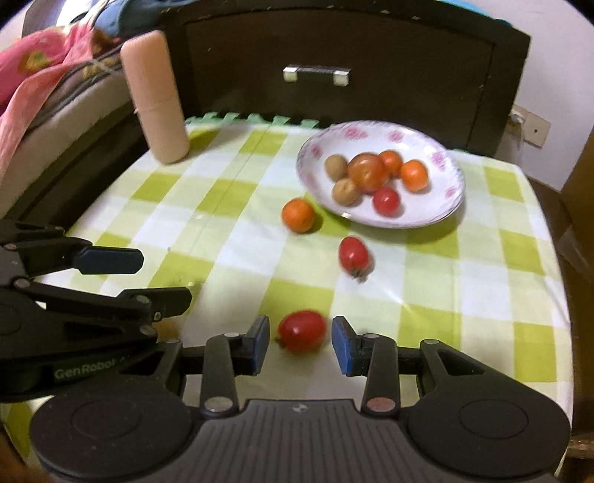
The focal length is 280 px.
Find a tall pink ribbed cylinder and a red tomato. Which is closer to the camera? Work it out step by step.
Tall pink ribbed cylinder: at (156, 96), depth ≈ 26.1 cm
Red tomato: at (353, 254), depth ≈ 22.2 cm
Compare the depths: 22.2 < 26.1
Answer: red tomato
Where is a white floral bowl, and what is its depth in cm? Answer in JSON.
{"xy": [445, 208], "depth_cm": 23.5}
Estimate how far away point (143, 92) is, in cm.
25.1
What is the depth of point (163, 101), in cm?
27.2
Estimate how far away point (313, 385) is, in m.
0.184
